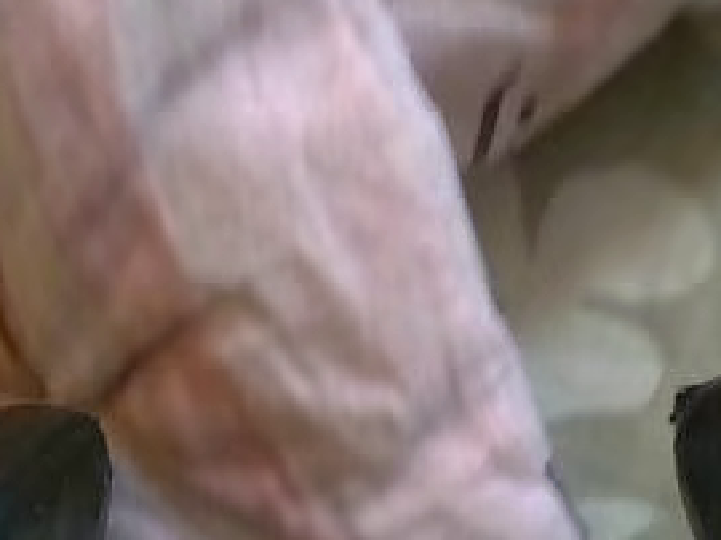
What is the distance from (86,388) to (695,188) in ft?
0.301

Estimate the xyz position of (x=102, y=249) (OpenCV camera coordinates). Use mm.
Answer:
(-25, -2, 104)

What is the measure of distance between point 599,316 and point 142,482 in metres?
0.072

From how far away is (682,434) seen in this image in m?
0.109

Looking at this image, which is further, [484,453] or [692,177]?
[692,177]

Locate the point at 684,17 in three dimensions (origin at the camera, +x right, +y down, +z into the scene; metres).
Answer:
(0.046, -0.036, 0.156)

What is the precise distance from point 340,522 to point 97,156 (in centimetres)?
4.2

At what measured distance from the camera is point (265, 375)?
0.333 feet

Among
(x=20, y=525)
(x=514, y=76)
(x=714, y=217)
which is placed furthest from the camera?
(x=714, y=217)

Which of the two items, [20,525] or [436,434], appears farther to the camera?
[436,434]

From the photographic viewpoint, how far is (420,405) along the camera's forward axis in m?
0.104

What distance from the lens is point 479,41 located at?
0.402 ft

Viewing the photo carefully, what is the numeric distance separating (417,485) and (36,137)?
0.161 ft

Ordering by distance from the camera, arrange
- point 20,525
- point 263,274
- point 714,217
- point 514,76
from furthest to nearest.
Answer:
1. point 714,217
2. point 514,76
3. point 263,274
4. point 20,525

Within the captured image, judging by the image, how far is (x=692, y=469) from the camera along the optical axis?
0.345 ft

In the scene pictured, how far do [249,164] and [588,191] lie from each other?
6.7 centimetres

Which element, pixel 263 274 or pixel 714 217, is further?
pixel 714 217

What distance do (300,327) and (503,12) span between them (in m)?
0.046

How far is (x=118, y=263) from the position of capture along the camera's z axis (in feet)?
0.339

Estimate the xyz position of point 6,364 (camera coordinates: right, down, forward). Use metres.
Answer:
(-0.037, 0.010, 0.110)

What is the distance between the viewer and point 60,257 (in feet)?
0.346

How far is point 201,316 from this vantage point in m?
0.102

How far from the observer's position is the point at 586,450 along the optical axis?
14.2 centimetres
